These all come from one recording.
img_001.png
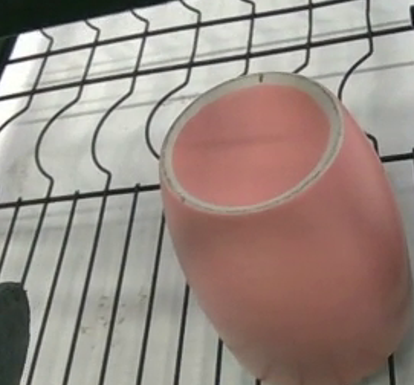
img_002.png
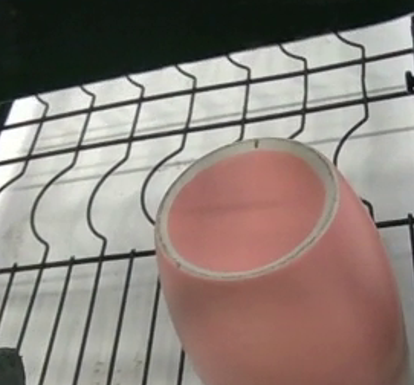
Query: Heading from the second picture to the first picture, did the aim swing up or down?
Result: Down
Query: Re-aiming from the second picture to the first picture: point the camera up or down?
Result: Down
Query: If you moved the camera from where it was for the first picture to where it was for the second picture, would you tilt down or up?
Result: Up
